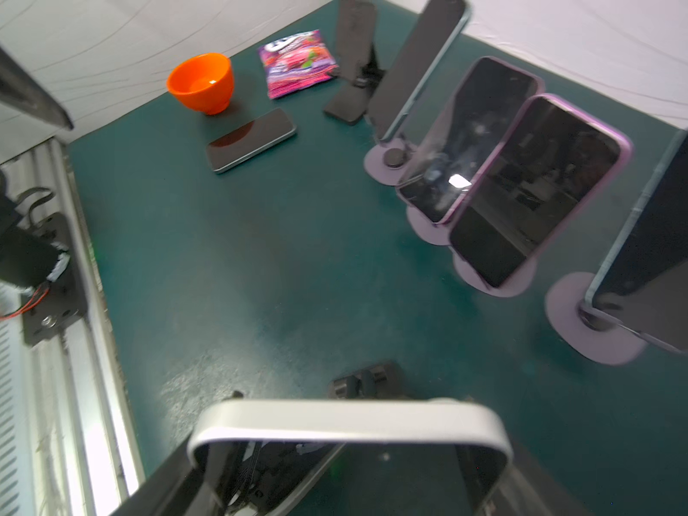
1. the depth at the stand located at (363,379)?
10.7 inches
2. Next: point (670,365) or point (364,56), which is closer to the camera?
point (670,365)
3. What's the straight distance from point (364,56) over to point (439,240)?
11.0 inches
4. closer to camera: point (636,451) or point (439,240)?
point (636,451)
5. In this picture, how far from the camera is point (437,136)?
11.7 inches
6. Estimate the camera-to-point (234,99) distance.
21.5 inches
